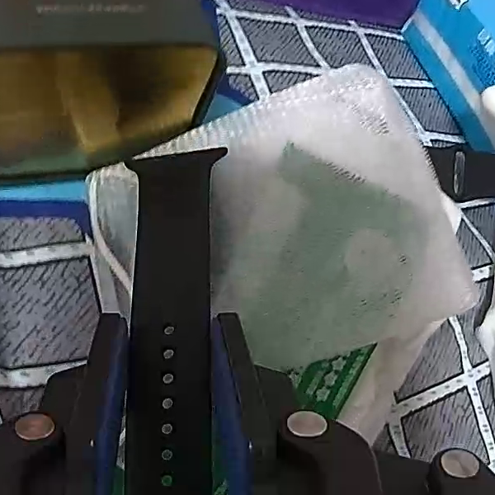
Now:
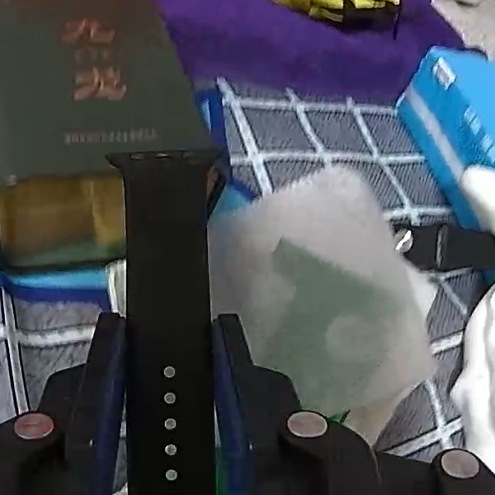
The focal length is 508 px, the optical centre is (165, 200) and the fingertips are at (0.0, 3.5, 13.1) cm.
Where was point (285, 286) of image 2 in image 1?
[294, 197]
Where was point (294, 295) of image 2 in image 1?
[305, 208]
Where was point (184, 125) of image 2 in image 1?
[177, 4]
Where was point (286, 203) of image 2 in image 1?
[290, 111]
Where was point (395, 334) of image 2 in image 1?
[420, 259]
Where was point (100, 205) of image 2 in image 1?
[81, 113]
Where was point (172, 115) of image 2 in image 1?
out of view
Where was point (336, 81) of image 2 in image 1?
[338, 3]
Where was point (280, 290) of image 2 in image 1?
[288, 203]
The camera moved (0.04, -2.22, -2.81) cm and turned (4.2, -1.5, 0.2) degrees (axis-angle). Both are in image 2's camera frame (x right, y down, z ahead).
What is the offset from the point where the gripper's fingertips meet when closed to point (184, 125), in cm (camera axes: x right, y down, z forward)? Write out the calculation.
Match in image 1: (177, 4)
Lens distortion: too large to triangulate
Depth by eye ~ 17.5 cm
Right of the camera = (x - centre x) * depth / focal length = (184 - 165) * 17.5 / 508 = 0.7 cm
Down from the camera = (y - centre y) * depth / focal length = (125 - 200) * 17.5 / 508 = -2.6 cm
Offset = (right, down, depth) - fingertips = (0.7, -2.6, 17.5) - (0.0, 3.5, 13.1) = (0.7, -6.1, 4.4) cm
Between the fingers? no
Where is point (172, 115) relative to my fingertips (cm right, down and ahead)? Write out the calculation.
Match in image 1: out of view, so can't triangulate
Depth by eye ~ 17.6 cm
Right of the camera = (x - centre x) * depth / focal length = (172 - 165) * 17.6 / 508 = 0.2 cm
Down from the camera = (y - centre y) * depth / focal length = (115 - 200) * 17.6 / 508 = -2.9 cm
Offset = (right, down, depth) - fingertips = (0.2, -2.9, 17.6) - (0.0, 3.5, 13.1) = (0.2, -6.4, 4.5) cm
Between the fingers? no
